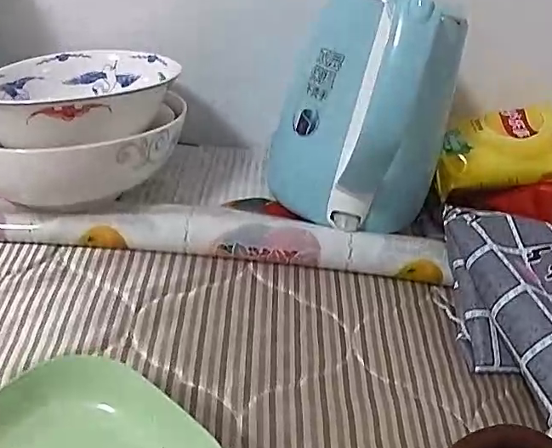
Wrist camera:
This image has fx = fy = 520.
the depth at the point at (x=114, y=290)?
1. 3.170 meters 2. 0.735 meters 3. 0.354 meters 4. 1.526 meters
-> 3
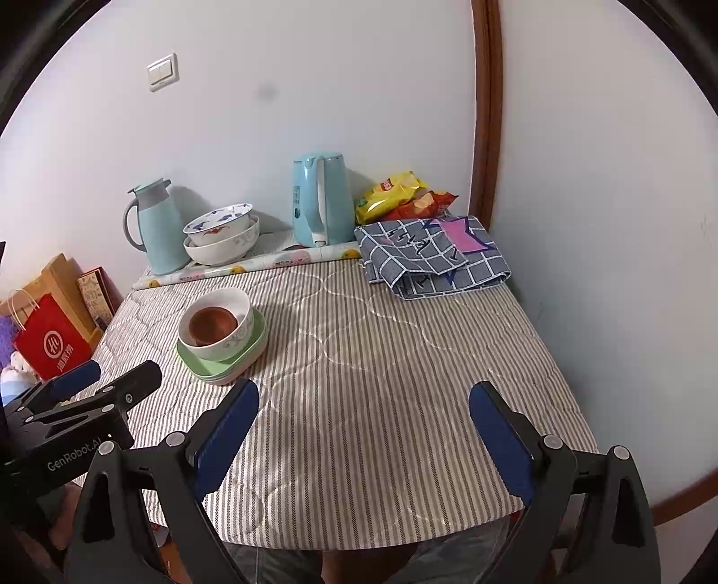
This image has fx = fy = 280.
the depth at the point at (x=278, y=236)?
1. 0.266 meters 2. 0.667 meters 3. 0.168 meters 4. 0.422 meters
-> 2
